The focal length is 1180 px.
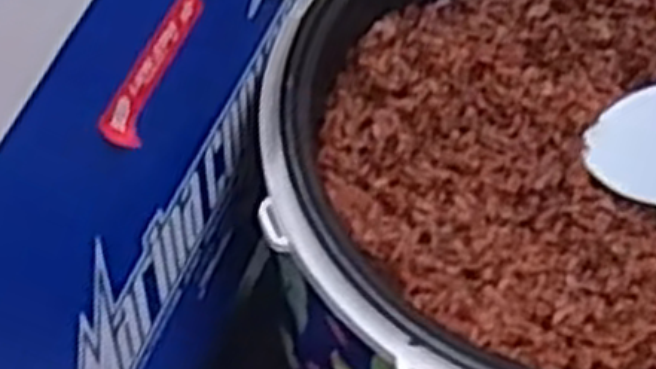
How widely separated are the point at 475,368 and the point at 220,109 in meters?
0.133

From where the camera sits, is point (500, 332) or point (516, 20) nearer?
point (500, 332)

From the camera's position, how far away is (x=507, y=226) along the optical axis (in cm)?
48.0

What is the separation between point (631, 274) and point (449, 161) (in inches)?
3.48

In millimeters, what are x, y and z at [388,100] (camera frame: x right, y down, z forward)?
(24, -34, 472)

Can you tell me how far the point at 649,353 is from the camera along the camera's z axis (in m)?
0.419

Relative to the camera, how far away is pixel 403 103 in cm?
47.2

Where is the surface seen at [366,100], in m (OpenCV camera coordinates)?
(0.015, -0.034, 0.471)

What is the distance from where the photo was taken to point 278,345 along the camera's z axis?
0.579 meters

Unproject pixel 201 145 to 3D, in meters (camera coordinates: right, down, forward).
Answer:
(-0.045, -0.014, 0.423)

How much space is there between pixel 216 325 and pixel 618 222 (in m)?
0.175

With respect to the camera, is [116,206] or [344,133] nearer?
[116,206]

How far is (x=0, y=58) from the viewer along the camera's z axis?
0.884 ft

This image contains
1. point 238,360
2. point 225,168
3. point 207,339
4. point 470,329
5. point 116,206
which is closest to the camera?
point 116,206

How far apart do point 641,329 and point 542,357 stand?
0.041m

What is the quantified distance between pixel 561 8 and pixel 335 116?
0.417ft

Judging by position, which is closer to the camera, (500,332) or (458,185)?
(500,332)

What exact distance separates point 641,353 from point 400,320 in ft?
0.309

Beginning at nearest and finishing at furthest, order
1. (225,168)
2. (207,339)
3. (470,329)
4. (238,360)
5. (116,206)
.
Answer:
(116,206), (470,329), (225,168), (207,339), (238,360)

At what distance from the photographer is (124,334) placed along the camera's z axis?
0.402 m

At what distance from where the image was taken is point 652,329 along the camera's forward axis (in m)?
0.420

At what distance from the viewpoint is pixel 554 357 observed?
1.335ft

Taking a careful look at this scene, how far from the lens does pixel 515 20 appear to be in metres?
0.519
